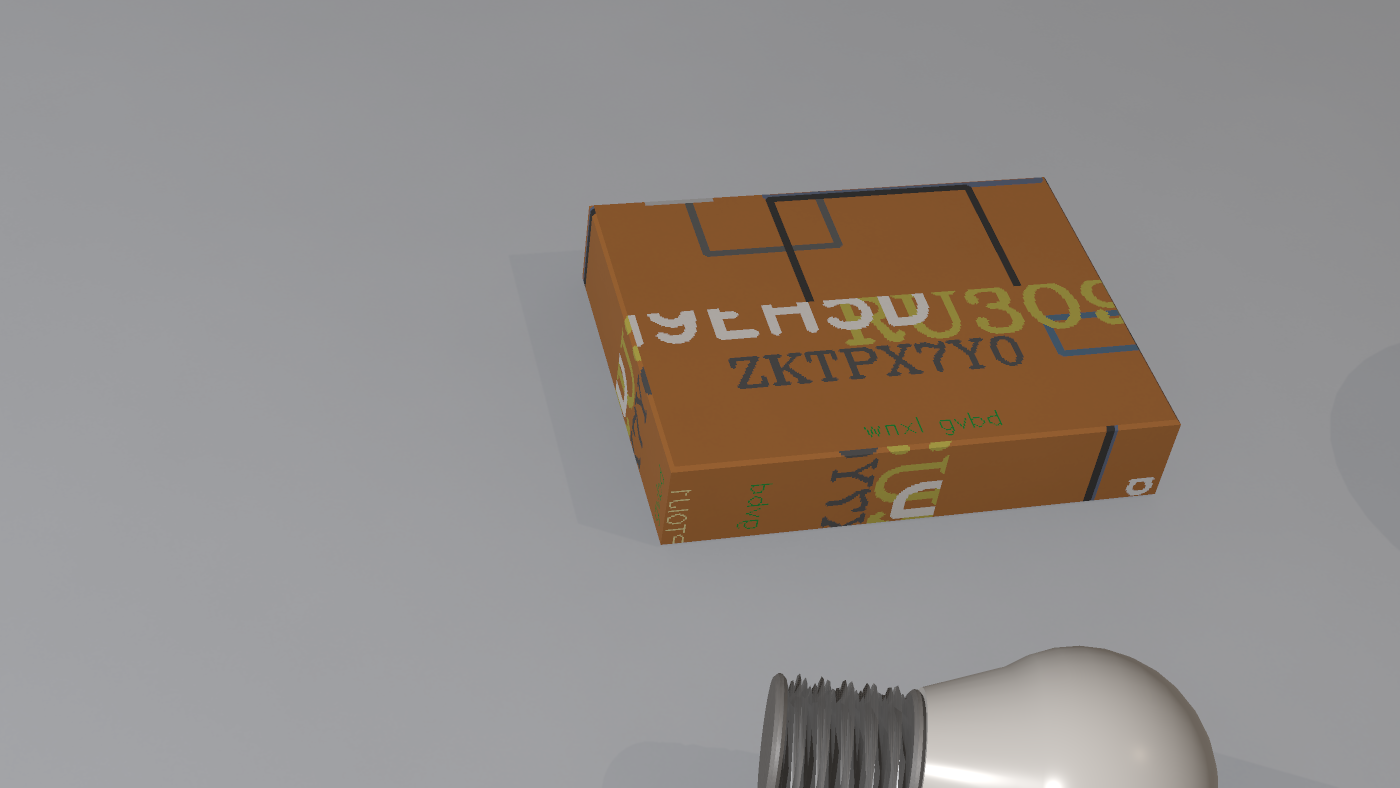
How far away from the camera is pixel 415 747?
0.385 m

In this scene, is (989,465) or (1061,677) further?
(989,465)

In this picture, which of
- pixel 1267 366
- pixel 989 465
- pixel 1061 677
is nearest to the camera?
pixel 1061 677

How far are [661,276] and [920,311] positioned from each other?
0.056 m

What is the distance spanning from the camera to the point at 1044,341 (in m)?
0.452

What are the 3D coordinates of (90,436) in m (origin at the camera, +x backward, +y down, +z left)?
(-0.432, 0.009, 0.125)

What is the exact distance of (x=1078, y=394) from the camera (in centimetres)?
44.1

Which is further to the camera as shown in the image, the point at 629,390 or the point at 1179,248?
the point at 1179,248

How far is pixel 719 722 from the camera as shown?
0.397 m

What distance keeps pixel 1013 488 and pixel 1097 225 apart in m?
0.106

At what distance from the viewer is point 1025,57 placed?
0.571 m

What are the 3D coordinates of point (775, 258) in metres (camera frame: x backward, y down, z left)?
(-0.462, -0.030, -0.017)

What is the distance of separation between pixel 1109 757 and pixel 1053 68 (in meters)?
0.269

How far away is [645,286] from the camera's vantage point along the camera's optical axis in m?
0.450

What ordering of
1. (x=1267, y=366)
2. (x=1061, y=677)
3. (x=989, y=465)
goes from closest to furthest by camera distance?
(x=1061, y=677) < (x=989, y=465) < (x=1267, y=366)

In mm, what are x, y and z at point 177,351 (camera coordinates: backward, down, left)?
(-453, -9, 113)

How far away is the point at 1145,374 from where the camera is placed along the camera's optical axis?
0.448m

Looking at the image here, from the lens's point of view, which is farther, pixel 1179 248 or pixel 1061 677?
pixel 1179 248

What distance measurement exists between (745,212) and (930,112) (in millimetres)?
96

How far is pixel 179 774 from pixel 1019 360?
0.191 m

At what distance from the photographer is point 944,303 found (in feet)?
1.500

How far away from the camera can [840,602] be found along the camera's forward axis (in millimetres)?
422
